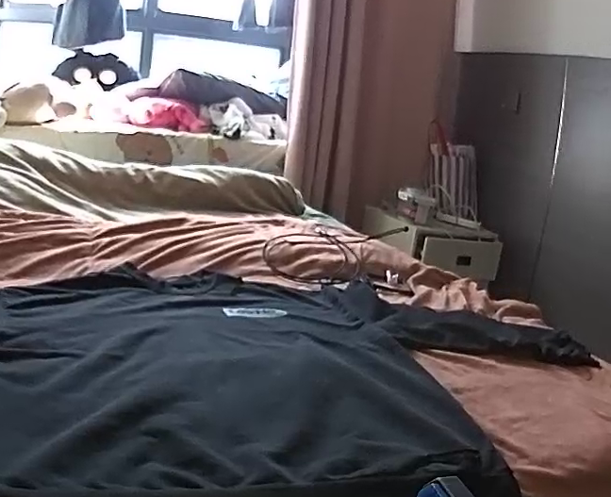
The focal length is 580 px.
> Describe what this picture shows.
A dark long-sleeved top is spread out on a bed in a bedroom, with a cluttered window ledge and a small bedside cabinet in the background.
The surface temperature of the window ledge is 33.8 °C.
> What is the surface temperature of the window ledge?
The surface temperature of the window ledge is 33.8 °C.
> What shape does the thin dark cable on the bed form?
A loose, rounded loop
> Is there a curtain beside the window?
Yes, a curtain hangs to the right of the window.
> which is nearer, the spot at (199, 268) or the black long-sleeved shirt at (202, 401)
the black long-sleeved shirt at (202, 401)
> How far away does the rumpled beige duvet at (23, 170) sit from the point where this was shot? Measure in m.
about 1.36 meters
